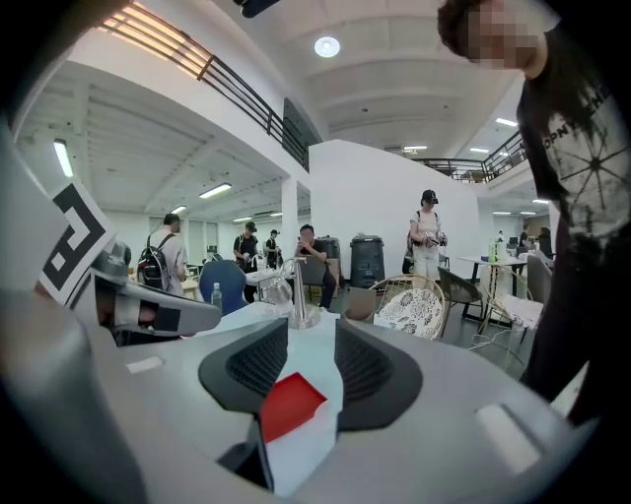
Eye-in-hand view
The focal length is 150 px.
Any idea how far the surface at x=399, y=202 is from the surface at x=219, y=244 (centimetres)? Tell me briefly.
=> Between the surface at x=399, y=202 and the surface at x=219, y=244, the distance is 565.0 centimetres.
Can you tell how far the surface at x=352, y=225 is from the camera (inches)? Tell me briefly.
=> In camera coordinates, the surface at x=352, y=225 has a depth of 120.0 inches.
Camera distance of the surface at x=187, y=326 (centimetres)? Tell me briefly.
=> The surface at x=187, y=326 is at a depth of 9.7 centimetres.
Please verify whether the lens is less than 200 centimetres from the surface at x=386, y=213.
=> No.
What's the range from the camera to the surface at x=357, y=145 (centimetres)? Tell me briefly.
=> The distance between the lens and the surface at x=357, y=145 is 297.4 centimetres.
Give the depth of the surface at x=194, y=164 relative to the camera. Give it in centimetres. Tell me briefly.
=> Along the camera's viewing axis, the surface at x=194, y=164 is 192.9 centimetres out.
